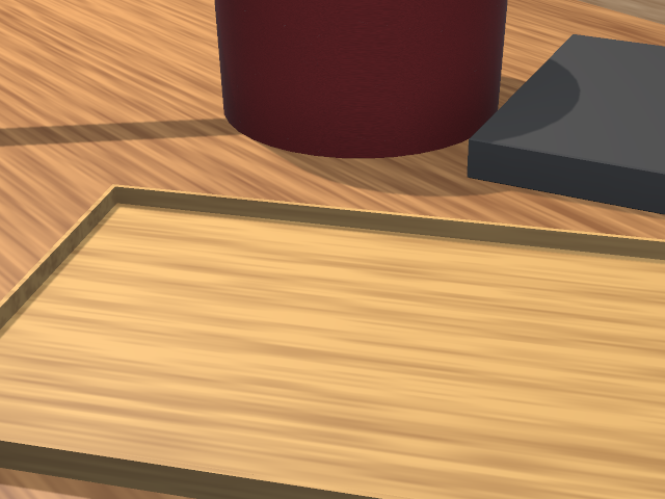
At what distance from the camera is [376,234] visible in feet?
1.84

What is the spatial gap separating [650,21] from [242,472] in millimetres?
572

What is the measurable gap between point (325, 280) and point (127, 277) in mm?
88

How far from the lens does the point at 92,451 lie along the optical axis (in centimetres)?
40.2

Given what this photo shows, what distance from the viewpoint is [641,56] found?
2.362ft

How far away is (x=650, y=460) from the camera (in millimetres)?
409

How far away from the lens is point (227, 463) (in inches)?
16.15

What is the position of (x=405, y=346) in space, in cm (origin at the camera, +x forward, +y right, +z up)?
(47.4, 2.9, -3.9)

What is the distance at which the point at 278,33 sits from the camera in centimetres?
62.3

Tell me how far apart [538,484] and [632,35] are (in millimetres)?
504

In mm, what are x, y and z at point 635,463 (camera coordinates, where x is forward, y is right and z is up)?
(408, 104, -73)

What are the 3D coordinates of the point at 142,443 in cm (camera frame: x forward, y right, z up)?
(42.0, -6.7, -6.8)

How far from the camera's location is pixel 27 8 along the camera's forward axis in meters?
0.90

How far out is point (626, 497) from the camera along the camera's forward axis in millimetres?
392

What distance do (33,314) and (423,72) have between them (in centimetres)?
24.7

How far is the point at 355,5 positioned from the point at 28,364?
254 millimetres

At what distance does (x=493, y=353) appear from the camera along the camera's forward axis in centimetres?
46.9

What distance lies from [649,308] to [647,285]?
0.064 ft
